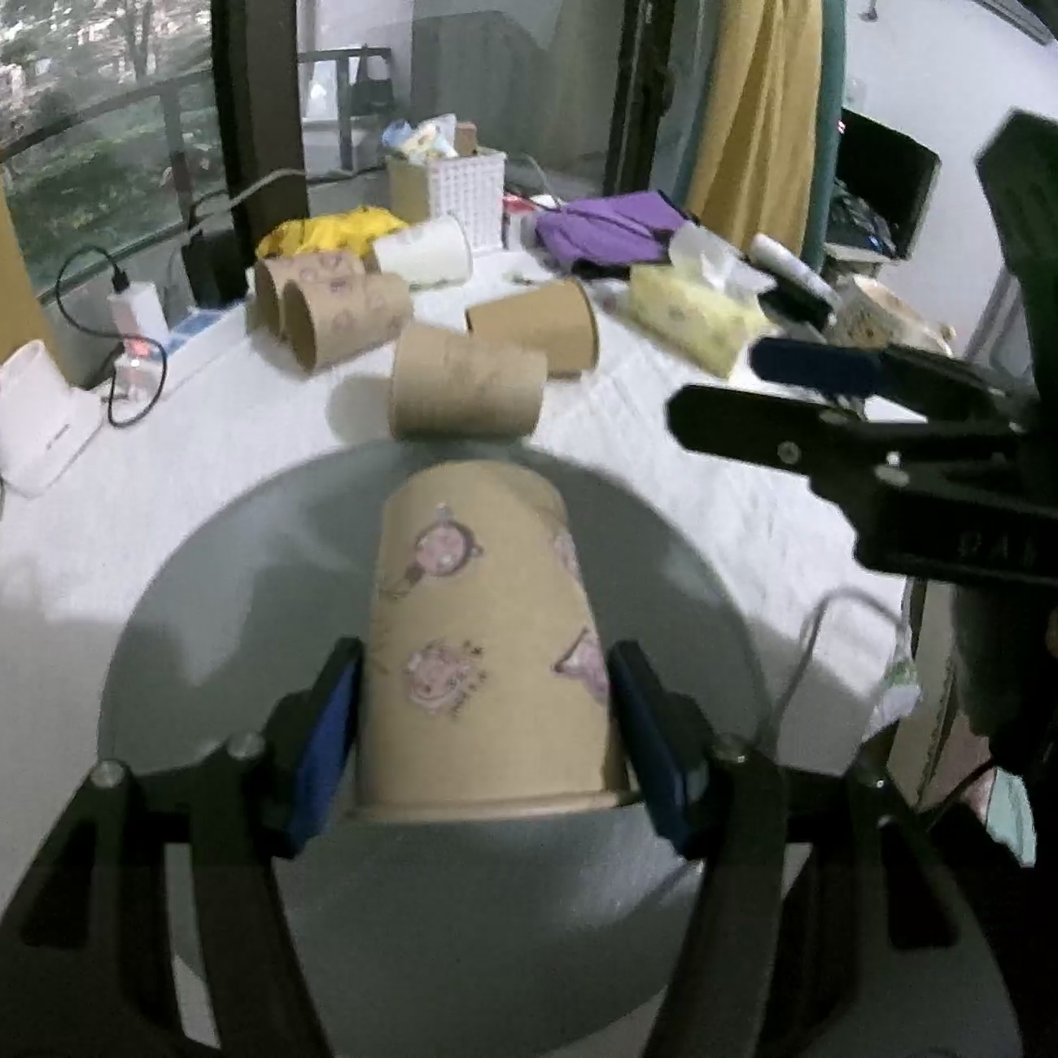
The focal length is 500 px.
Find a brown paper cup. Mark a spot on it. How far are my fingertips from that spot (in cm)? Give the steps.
Where the fingertips would meet: pixel (482, 658), depth ≈ 13.1 cm
Brown paper cup: pixel (485, 703), depth ≈ 8.4 cm
Ahead = object depth - fingertip depth = 8.4 - 13.1 = -4.7 cm
Right of the fingertips ≈ 0.1 cm
Down from the fingertips ≈ -0.4 cm
Total distance = √(ahead² + right² + down²) = √((-4.7)² + 0.1² + (-0.4)²) = 4.7 cm
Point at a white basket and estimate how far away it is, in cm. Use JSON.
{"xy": [467, 189], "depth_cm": 41.6}
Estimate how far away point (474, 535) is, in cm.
10.9
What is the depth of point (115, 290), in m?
0.284
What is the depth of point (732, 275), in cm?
35.2
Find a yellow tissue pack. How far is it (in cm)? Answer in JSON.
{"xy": [701, 321], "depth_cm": 33.7}
